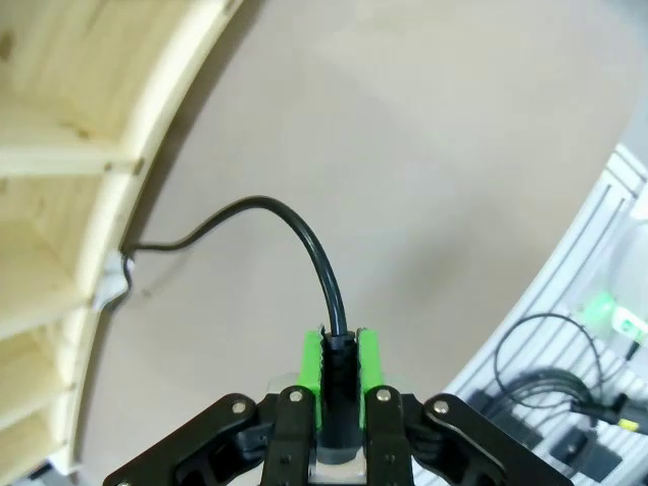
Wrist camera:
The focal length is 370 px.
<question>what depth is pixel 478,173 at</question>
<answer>Its depth is about 32.0 cm.</answer>
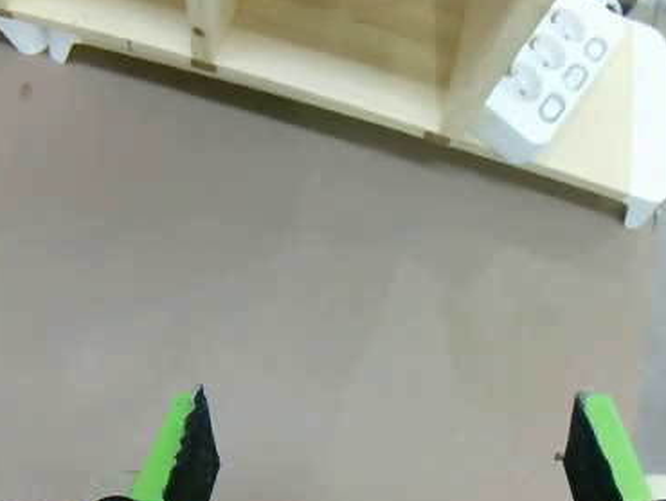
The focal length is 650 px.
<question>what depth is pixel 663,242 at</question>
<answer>Its depth is about 159.3 cm.</answer>
